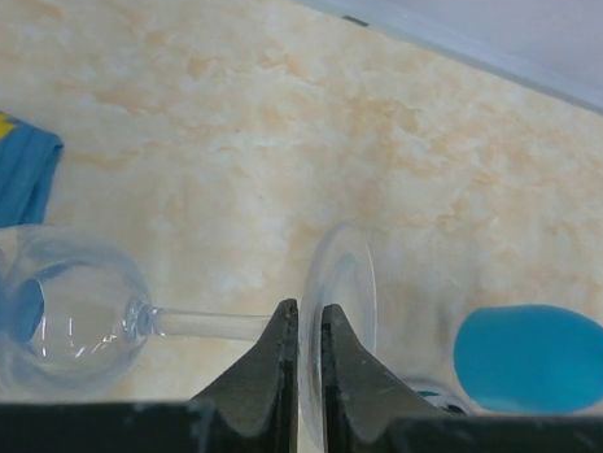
What's the camera's distance to the spot at 161,171 in millimeters? Roughly is fine. Reply in plain English.
Answer: I'd say 394 mm.
Which of these is closer to the viewer: the spot at 427,373 or the spot at 579,210? Reply in plain English.
Answer: The spot at 427,373, I think.
Is the spot at 283,123 in excess of 200 mm from the lens? (yes/no)
Answer: yes
